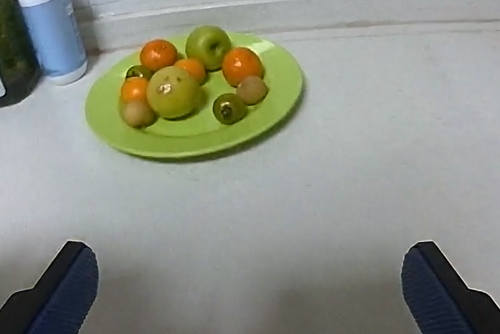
Operator: would the green apple located at (x=174, y=93) be more than 20 mm across
Robot: Yes
Operator: the depth at the green apple located at (x=174, y=93) in mm?
Robot: 387 mm
Operator: How far back from the lens is the orange located at (x=241, y=61) in mm?
Robot: 429 mm
